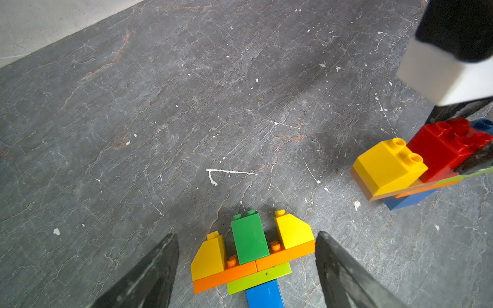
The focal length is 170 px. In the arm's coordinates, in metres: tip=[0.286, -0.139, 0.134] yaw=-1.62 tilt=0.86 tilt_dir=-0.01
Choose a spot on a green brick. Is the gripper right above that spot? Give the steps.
Green brick: at (249, 237)
Where the gripper would land: (249, 234)
Gap right in the picture ≈ 0.000 m
Gap up in the picture ≈ -0.003 m
Picture right, in the arm's axes = (cos(yaw), sin(yaw)) = (cos(-1.62), sin(-1.62)) = (-0.049, -0.999)
Picture up, in the arm's axes = (-sin(yaw), cos(yaw)) = (0.999, -0.049)
Move = gap right × picture right + gap up × picture up = 0.000 × (-0.049, -0.999) + (-0.003) × (0.999, -0.049) = (-0.003, 0.000) m
Target = tip + move = (0.286, -0.139) + (-0.003, 0.000) = (0.283, -0.139) m
Distance to move = √((-0.003)² + 0.000²) = 0.003 m
Lined up (within 0.02 m)? 0.003 < 0.02, so yes
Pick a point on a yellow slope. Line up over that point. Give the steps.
Yellow slope: at (389, 165)
Where the gripper would land: (249, 234)
Gap right in the picture ≈ 0.118 m
Gap up in the picture ≈ 0.051 m
Picture right, in the arm's axes = (cos(yaw), sin(yaw)) = (cos(-1.62), sin(-1.62)) = (-0.049, -0.999)
Picture up, in the arm's axes = (-sin(yaw), cos(yaw)) = (0.999, -0.049)
Move = gap right × picture right + gap up × picture up = 0.118 × (-0.049, -0.999) + 0.051 × (0.999, -0.049) = (0.045, -0.120) m
Target = tip + move = (0.286, -0.139) + (0.045, -0.120) = (0.331, -0.259) m
Distance to move = √(0.045² + (-0.120)²) = 0.128 m
Lined up to begin with (within 0.02 m)? 0.128 ≥ 0.02, so no
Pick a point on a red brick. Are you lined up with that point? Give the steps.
Red brick: at (443, 149)
Where the gripper would land: (249, 234)
Gap right in the picture ≈ 0.156 m
Gap up in the picture ≈ 0.060 m
Picture right, in the arm's axes = (cos(yaw), sin(yaw)) = (cos(-1.62), sin(-1.62)) = (-0.049, -0.999)
Picture up, in the arm's axes = (-sin(yaw), cos(yaw)) = (0.999, -0.049)
Move = gap right × picture right + gap up × picture up = 0.156 × (-0.049, -0.999) + 0.060 × (0.999, -0.049) = (0.052, -0.159) m
Target = tip + move = (0.286, -0.139) + (0.052, -0.159) = (0.338, -0.298) m
Distance to move = √(0.052² + (-0.159)²) = 0.167 m
Lined up (within 0.02 m)? 0.167 ≥ 0.02, so no
